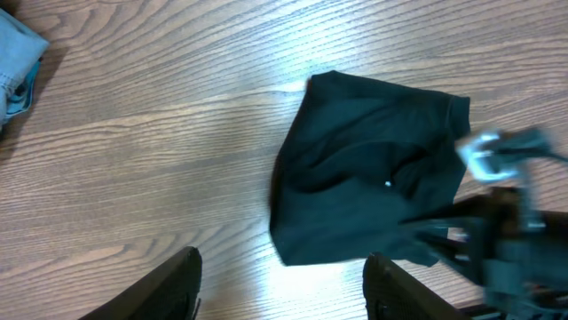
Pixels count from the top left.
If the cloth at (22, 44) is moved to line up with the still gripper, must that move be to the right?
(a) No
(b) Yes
(b)
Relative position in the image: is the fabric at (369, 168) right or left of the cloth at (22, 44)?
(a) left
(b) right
(b)
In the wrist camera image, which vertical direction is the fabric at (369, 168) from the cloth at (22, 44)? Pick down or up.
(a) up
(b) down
(b)
